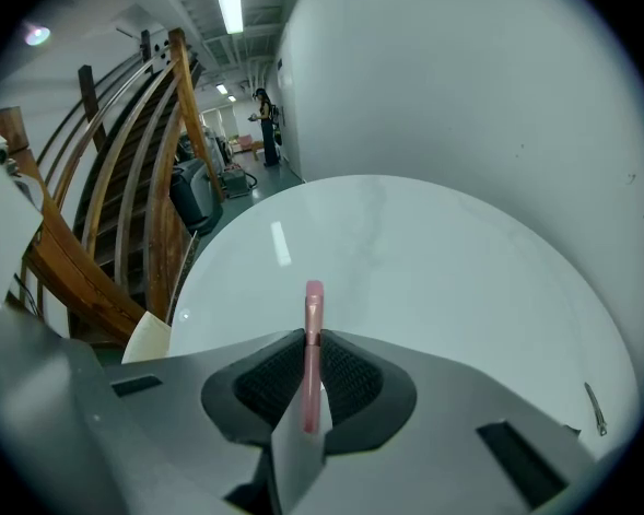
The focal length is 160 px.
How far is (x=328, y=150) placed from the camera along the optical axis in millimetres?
1191

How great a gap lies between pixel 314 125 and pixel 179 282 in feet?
5.739

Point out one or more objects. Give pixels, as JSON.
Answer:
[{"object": "slim pink stick", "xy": [314, 303]}]

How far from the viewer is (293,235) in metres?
0.220

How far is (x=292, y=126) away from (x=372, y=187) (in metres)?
2.409

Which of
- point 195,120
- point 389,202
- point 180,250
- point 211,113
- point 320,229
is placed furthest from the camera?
point 211,113

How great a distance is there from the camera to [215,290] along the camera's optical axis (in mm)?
161

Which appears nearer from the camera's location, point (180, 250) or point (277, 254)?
point (277, 254)

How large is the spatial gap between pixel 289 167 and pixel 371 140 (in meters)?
2.745

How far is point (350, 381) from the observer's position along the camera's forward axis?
0.253 ft

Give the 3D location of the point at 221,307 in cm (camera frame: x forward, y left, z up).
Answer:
(14.7, 10.0, -5.1)

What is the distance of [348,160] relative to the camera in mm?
968

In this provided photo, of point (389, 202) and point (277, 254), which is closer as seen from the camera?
point (277, 254)

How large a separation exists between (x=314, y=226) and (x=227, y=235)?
0.133 meters

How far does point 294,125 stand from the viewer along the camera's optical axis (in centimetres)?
182.1

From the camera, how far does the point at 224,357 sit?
119 millimetres

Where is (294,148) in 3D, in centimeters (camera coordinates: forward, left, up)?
(215.9, 39.7, 162.5)

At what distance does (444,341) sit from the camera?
0.375 ft
